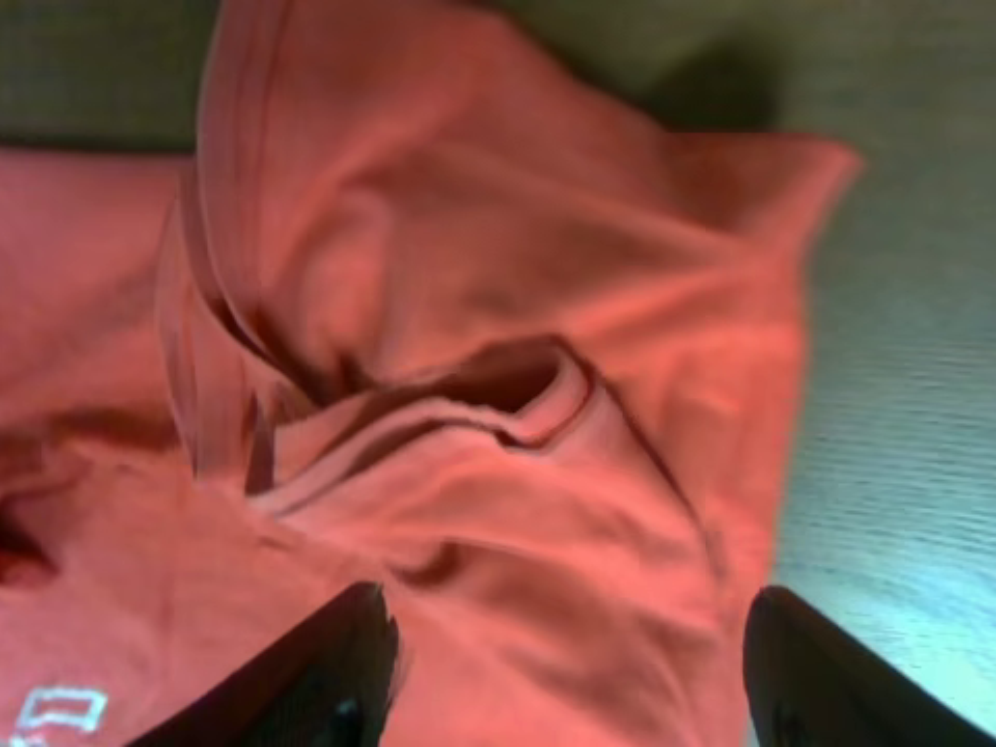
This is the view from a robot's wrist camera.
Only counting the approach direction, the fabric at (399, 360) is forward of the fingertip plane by 10.0 cm.
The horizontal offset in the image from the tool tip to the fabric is 4.7 cm left.
